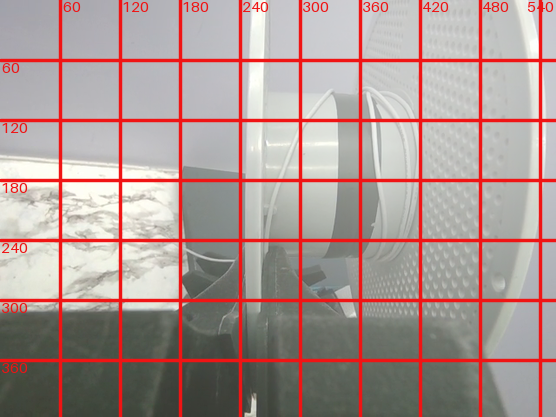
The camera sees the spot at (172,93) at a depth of 60.7 centimetres.
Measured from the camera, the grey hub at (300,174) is 13.4 centimetres away.
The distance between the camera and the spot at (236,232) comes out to 69.0 centimetres.
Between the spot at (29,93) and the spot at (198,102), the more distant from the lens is the spot at (198,102).
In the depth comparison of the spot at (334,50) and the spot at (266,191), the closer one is the spot at (266,191).
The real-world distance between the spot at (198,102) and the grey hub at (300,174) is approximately 56.5 centimetres.
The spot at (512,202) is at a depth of 8.7 centimetres.
